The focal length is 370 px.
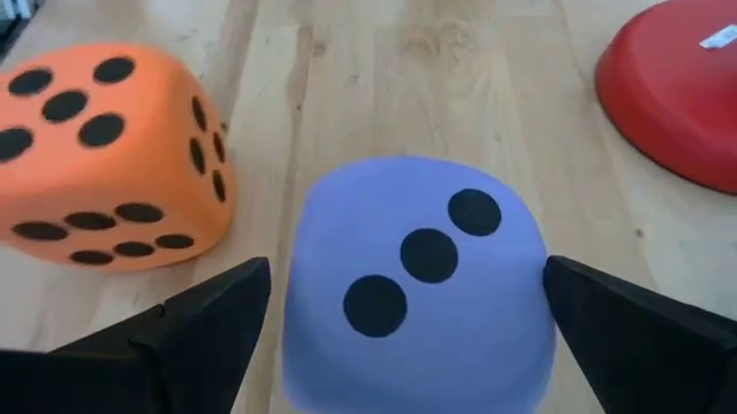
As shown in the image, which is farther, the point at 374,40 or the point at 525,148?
the point at 374,40

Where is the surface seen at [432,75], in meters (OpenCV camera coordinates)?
(0.042, -0.093, 0.256)

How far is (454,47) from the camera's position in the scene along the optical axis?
0.269 meters

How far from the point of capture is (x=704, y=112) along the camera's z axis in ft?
0.669

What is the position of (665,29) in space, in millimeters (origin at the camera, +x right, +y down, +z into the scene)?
(187, -115, 235)

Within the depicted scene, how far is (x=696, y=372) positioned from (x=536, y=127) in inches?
7.72

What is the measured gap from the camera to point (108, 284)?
0.192m

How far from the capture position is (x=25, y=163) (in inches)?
5.11

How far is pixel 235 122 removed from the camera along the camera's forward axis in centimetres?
24.1

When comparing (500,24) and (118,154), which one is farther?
(500,24)

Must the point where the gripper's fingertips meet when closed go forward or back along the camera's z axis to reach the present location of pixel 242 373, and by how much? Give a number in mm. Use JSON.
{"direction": "back", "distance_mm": 18}

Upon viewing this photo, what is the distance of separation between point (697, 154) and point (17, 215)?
316mm

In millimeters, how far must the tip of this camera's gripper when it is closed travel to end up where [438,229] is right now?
17

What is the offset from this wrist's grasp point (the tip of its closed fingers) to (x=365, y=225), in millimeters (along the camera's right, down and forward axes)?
(-12, -14, 5)

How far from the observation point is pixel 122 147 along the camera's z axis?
0.437 ft

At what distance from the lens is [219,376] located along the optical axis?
0.079 m

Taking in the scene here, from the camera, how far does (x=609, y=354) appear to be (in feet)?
0.266

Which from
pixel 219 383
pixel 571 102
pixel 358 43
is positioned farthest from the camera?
pixel 358 43

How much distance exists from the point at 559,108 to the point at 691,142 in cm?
7.2

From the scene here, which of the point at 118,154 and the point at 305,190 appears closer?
the point at 118,154

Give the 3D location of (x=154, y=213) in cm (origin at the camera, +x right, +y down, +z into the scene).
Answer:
(-8.7, 0.1, 15.1)

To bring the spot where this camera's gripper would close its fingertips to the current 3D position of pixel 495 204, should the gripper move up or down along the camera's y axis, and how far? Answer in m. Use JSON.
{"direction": "up", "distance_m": 0.020}

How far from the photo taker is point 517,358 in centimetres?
10.1

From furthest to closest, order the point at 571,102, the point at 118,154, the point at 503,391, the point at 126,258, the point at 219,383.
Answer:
the point at 571,102 → the point at 126,258 → the point at 118,154 → the point at 503,391 → the point at 219,383

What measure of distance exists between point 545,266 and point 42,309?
0.764 ft

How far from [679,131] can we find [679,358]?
194 millimetres

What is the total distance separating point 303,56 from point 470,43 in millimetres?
121
